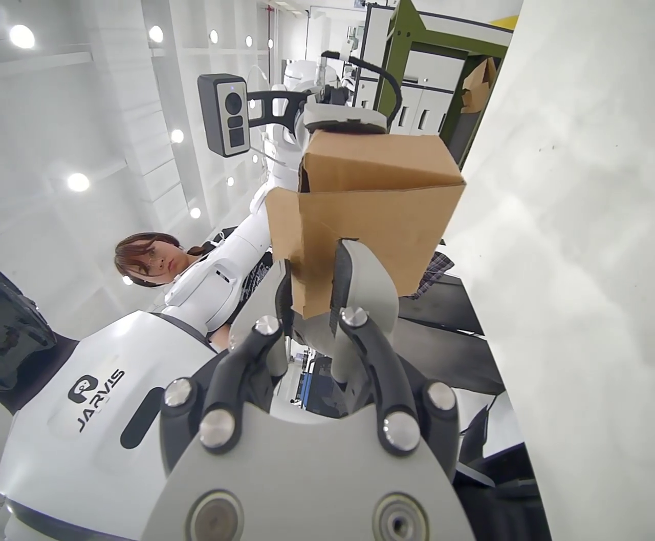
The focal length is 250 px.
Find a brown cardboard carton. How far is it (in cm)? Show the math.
Pixel: (360, 173)
Edge pixels: (271, 233), (462, 191)
Apparent size = sqrt((462 - 271)^2 + (233 - 191)^2) = 196 px
Actual size: about 11.5 cm
Depth = focal length * actual size / apparent size = 250 * 11.5 / 196 = 14.7 cm
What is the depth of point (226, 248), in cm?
49.7
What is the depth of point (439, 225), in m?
0.15
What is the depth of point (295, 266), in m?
0.15
